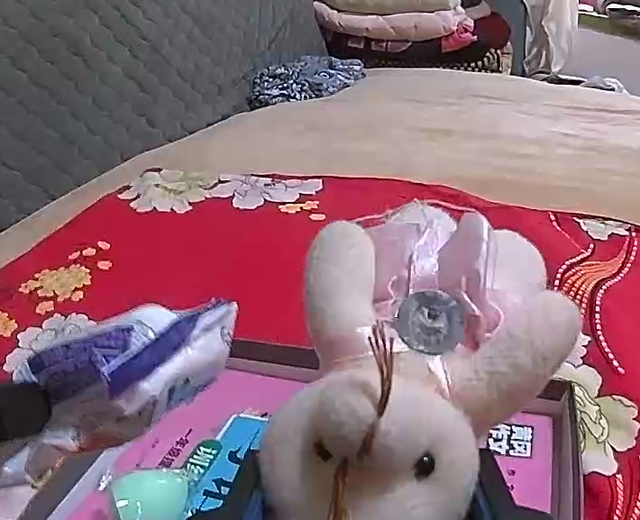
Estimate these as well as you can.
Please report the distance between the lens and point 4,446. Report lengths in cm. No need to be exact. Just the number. 17
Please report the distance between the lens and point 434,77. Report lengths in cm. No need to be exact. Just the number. 158
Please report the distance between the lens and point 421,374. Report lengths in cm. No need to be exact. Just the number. 11
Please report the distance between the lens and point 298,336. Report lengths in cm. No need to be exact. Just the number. 47
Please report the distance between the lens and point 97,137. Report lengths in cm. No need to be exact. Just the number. 94
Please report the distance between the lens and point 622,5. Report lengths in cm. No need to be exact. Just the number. 237
